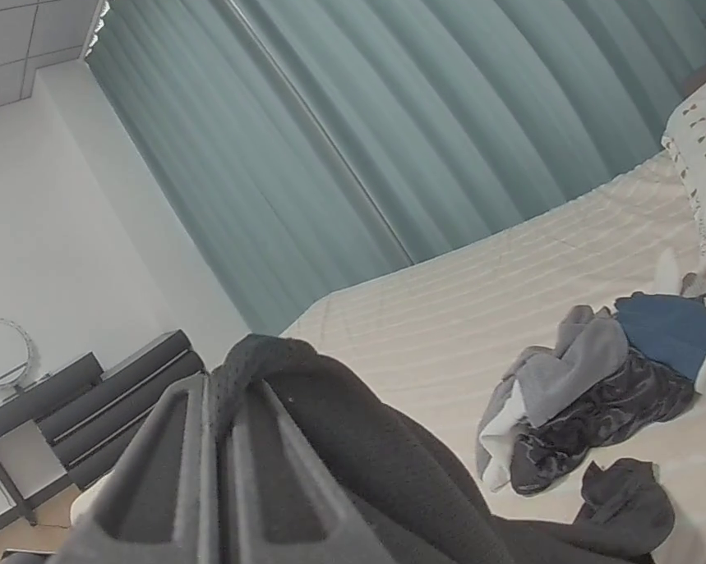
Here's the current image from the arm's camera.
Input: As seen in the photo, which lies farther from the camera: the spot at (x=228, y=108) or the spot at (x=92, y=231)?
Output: The spot at (x=92, y=231)
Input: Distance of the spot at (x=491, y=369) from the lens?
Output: 0.91 m
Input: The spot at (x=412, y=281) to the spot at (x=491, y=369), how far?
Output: 0.79 m
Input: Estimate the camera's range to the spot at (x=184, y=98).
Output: 2.42 m
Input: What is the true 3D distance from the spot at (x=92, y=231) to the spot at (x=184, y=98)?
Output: 1.37 m
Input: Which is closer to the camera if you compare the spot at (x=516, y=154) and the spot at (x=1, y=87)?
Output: The spot at (x=516, y=154)
